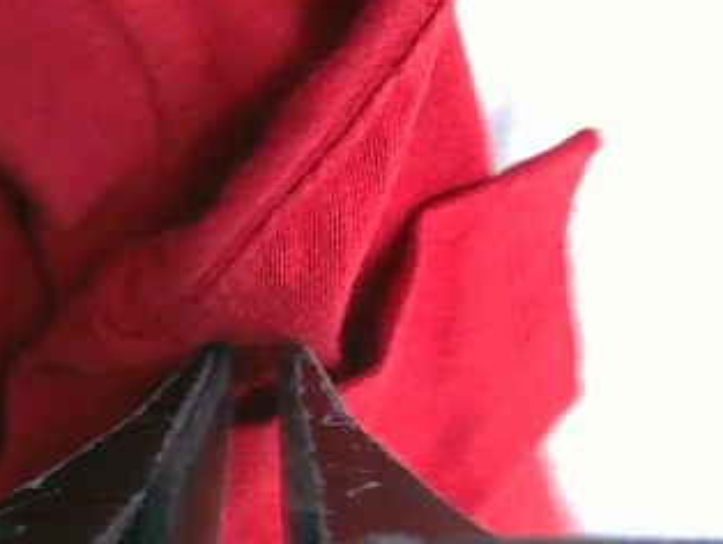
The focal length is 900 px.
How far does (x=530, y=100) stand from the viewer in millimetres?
207

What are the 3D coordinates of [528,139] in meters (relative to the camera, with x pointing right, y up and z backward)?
(0.039, 0.031, -0.215)

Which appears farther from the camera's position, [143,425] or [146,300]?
[146,300]

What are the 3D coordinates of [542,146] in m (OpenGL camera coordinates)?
(0.044, 0.031, -0.224)

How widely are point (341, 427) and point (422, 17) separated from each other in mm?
70

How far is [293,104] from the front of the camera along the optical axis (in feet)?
0.46

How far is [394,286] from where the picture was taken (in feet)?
0.57

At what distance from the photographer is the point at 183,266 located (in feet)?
0.43

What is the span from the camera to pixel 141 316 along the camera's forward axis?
0.434 feet

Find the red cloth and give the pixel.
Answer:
[130, 86]

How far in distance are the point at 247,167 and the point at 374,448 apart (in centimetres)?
5.6

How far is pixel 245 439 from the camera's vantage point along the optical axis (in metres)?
0.16

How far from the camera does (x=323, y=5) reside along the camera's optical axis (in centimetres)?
14.0

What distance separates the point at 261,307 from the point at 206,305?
1.0 centimetres

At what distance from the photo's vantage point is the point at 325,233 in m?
0.15

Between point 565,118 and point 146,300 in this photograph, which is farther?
point 565,118

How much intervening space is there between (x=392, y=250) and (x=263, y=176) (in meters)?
0.04
